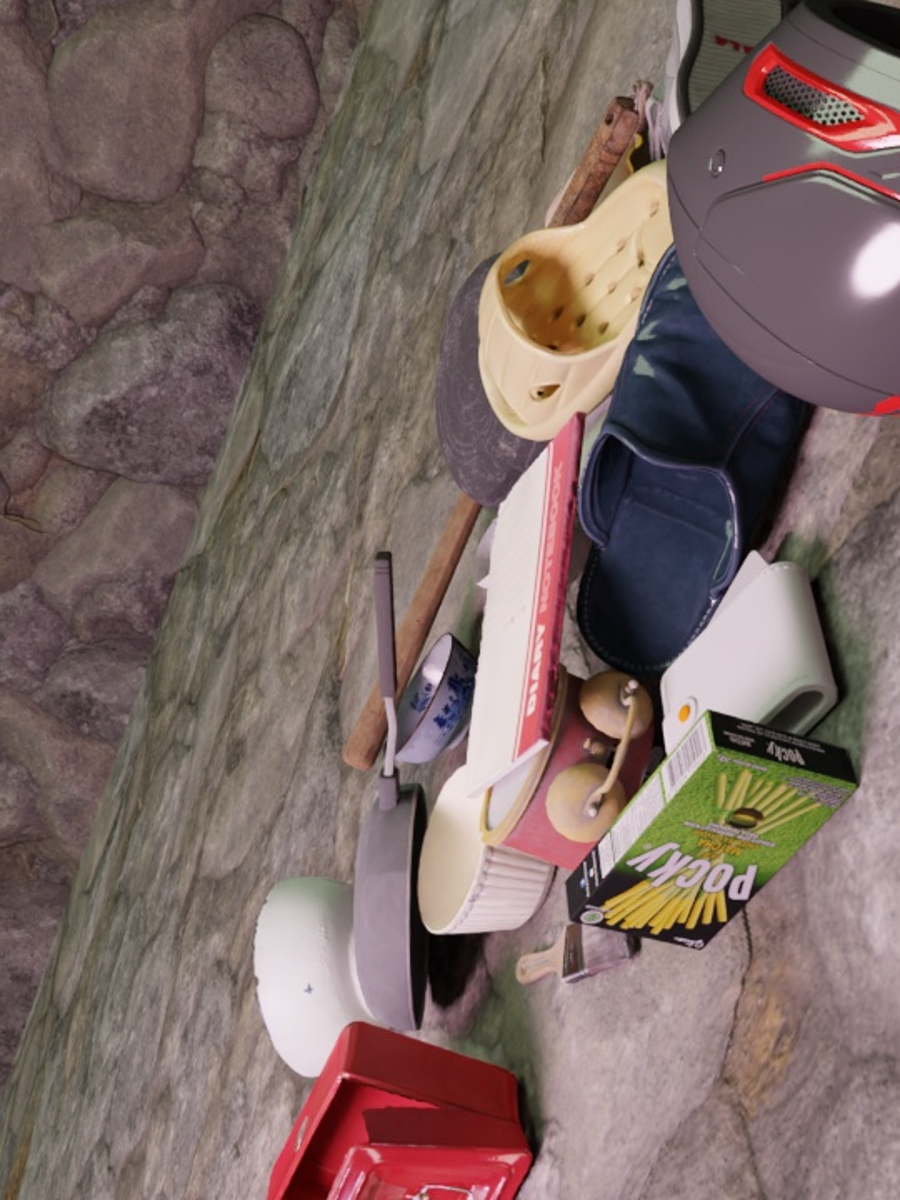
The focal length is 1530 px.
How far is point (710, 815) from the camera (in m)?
0.76
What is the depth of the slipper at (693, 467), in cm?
85.6
